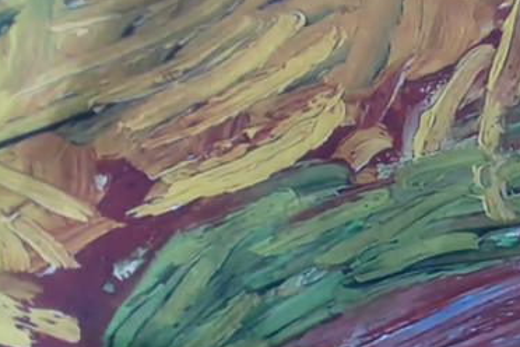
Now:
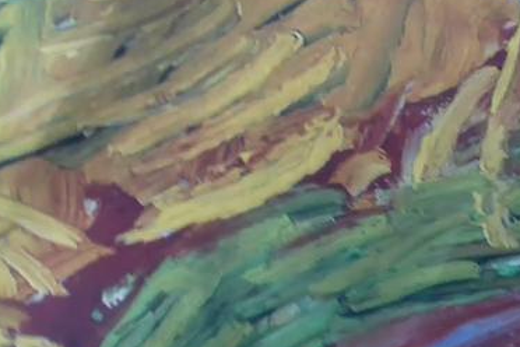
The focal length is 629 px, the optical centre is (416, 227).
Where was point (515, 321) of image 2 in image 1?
[513, 290]
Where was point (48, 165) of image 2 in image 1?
[60, 141]
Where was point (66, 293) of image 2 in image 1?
[78, 265]
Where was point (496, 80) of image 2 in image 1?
[492, 58]
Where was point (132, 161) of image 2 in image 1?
[140, 137]
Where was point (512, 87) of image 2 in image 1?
[507, 64]
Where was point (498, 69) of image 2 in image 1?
[493, 47]
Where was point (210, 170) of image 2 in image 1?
[217, 145]
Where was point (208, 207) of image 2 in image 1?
[216, 182]
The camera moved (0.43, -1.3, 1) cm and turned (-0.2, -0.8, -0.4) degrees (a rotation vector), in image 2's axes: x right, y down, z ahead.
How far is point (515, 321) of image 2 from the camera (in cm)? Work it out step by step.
Match in image 1: (513, 290)
Lens distortion: small
With the camera's turn undone = (513, 290) rotated by (0.2, 0.8, 0.4) degrees = (522, 289)
Disparity in y = 289 − 321 = -32 px
Pixels from centre = 289 − 227 = 62 px
Depth = (focal length × move down − pixels from centre × move ahead) ÷ disparity = (629 × (-1.3) − 62 × 1) ÷ (-32) = (-817.7 − 62) ÷ (-32) = -879.7 ÷ (-32) = 27.5 cm
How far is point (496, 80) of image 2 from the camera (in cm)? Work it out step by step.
Match in image 1: (492, 58)
Lens distortion: small
With the camera's turn undone = (492, 58) rotated by (0.2, 0.8, 0.4) degrees = (502, 56)
Disparity in y = 56 − 80 = -24 px
Pixels from centre = 56 − 227 = -171 px
Depth = (focal length × move down − pixels from centre × move ahead) ÷ disparity = (629 × (-1.3) − (-171) × 1) ÷ (-24) = (-817.7 − (-171)) ÷ (-24) = -646.7 ÷ (-24) = 26.9 cm
